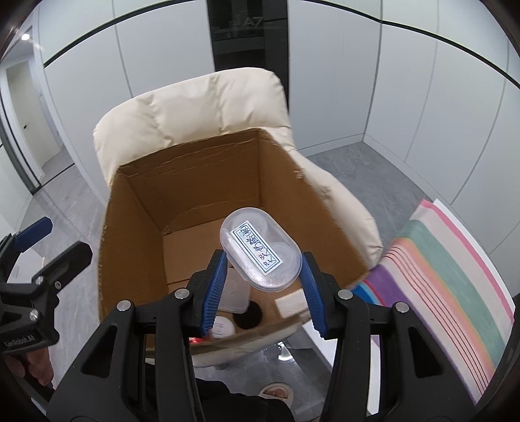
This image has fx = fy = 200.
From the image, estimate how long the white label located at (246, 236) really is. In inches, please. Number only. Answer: 1.3
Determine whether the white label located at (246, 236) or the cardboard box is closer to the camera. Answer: white label
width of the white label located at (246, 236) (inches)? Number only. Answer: 0.5
